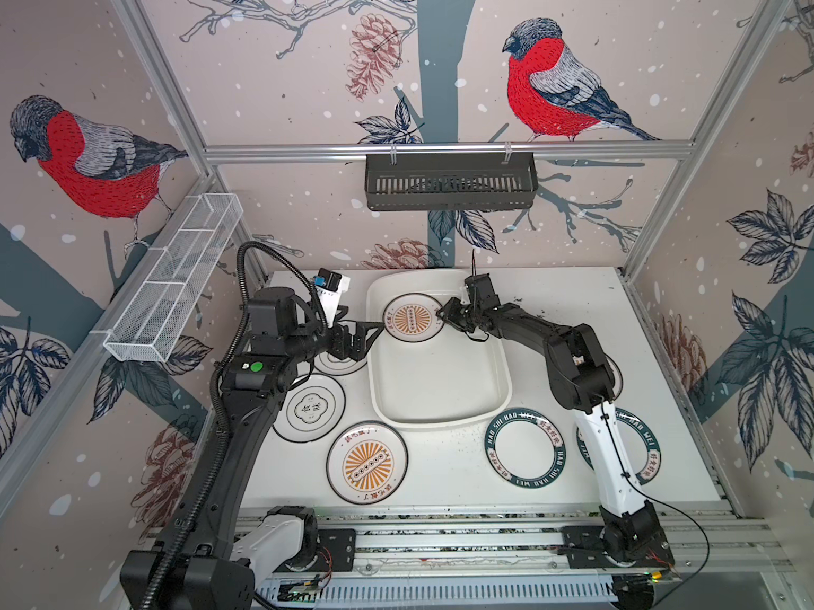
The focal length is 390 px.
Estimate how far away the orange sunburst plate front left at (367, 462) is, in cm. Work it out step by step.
Endpoints: (326, 462), (408, 462)
Real span ≈ 18.2 cm
Apparent span = 408 − 326 = 82 px
Depth = focal length × real span / apparent span = 390 × 18.2 / 82 = 86.6 cm
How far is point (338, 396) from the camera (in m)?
0.957
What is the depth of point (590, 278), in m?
1.220
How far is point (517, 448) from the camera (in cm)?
87.3
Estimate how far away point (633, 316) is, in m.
1.126
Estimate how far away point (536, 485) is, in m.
0.814
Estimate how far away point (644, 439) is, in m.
0.881
